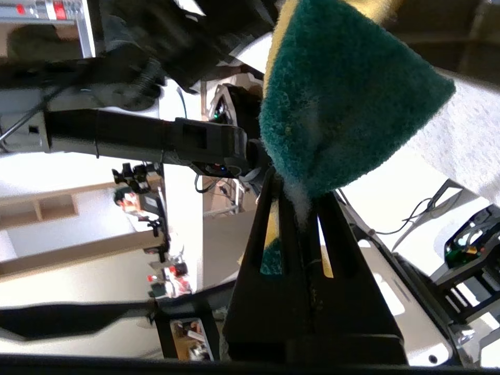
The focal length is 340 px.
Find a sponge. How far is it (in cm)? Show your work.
Pixel: (355, 92)
Endpoints: (266, 148), (387, 32)
Size in the image = √((387 - 266)² + (148 - 32)²) = 168 px
Real size ≈ 4.4 cm
Depth = focal length · real size / size in the image = 340 · 4.4 / 168 = 8.9 cm
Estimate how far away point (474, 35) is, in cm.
51.3
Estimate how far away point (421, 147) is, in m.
0.39
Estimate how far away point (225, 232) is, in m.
1.70
